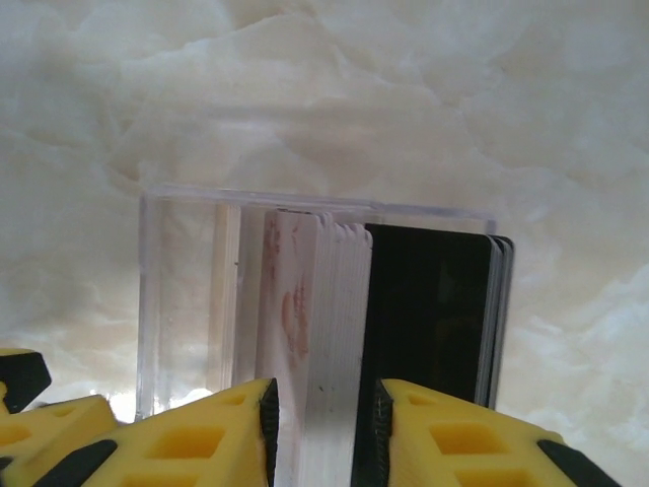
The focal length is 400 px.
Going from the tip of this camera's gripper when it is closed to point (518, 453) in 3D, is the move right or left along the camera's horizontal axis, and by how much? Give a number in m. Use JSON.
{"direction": "right", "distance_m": 0.029}

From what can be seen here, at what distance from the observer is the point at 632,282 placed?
0.16 metres

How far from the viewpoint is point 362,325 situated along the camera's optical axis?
0.321 ft

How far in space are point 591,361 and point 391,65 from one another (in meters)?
0.15

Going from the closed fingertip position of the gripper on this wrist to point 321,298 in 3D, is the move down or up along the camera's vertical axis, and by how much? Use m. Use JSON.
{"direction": "up", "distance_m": 0.023}

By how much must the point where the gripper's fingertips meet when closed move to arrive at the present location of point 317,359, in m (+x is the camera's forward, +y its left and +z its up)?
(0.005, 0.002, 0.008)

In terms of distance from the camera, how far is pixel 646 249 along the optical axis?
161mm

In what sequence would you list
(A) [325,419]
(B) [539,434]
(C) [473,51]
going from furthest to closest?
(C) [473,51] > (A) [325,419] > (B) [539,434]

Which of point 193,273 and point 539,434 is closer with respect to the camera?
point 539,434

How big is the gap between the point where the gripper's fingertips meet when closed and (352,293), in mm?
25

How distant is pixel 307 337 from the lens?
0.327 ft

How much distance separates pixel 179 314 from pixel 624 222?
18.8 centimetres

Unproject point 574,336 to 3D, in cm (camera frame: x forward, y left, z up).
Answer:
(16.5, -10.4, -3.7)

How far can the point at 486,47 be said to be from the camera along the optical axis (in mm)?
156

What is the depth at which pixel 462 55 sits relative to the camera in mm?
157

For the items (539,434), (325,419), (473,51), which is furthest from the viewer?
(473,51)

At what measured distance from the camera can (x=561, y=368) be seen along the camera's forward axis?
0.545ft

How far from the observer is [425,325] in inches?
3.94

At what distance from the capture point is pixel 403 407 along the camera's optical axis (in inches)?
2.94

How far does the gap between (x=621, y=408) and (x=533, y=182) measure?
0.338 ft

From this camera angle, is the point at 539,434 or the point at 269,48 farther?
the point at 269,48

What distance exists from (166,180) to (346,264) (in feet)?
0.34

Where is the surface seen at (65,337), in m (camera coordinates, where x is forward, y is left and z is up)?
(0.173, 0.114, -0.039)

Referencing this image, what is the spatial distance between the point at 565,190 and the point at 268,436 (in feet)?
0.48

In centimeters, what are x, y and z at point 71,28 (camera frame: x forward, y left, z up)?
(16.1, 10.4, 9.0)

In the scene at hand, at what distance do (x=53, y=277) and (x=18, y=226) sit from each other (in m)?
0.03
